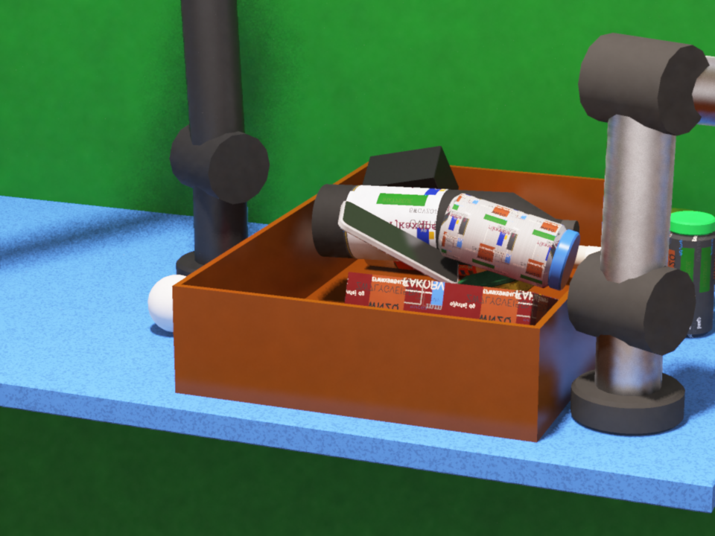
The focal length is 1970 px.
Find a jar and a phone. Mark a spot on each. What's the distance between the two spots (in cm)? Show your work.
Jar: at (508, 242), depth ≈ 216.3 cm
Phone: at (397, 243), depth ≈ 219.9 cm
Gap across the image ≈ 12.1 cm
Depth gap = 219.9 - 216.3 = 3.6 cm
Distance = sqrt(gap across the image^2 + depth gap^2) = sqrt(12.1^2 + 3.6^2) = 12.6 cm
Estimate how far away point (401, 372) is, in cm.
199.5
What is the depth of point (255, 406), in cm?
206.2
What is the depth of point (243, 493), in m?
2.877
